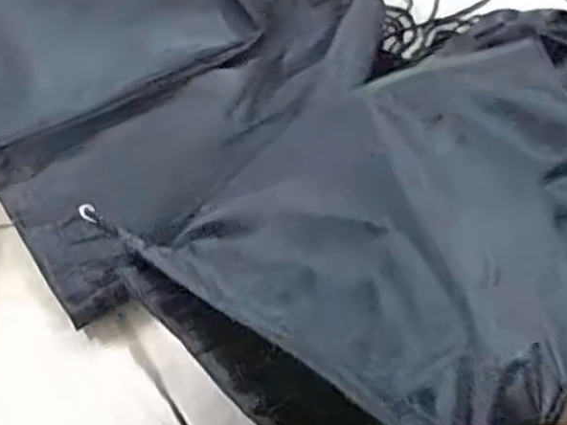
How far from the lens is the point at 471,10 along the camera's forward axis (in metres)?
0.78

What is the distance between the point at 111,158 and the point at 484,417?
0.40 metres

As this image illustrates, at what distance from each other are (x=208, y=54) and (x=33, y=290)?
0.940 ft

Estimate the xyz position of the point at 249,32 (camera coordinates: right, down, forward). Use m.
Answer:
(-0.034, -0.179, 0.743)

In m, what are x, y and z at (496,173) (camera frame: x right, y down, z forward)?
(0.153, -0.028, 0.546)

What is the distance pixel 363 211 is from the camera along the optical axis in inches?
19.00

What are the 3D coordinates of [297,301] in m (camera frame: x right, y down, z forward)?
(0.008, 0.052, 0.450)

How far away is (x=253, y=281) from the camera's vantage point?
0.46 metres

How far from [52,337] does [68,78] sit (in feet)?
0.94

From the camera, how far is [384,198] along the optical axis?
0.49 metres

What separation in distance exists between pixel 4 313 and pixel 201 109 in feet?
0.81

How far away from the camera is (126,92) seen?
2.393 ft

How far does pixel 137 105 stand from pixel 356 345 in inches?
14.85

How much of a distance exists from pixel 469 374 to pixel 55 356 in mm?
308

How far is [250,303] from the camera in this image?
0.45m

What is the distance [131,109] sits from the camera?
71.4 cm

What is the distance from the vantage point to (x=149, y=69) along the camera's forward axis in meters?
0.74

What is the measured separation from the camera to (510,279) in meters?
0.49
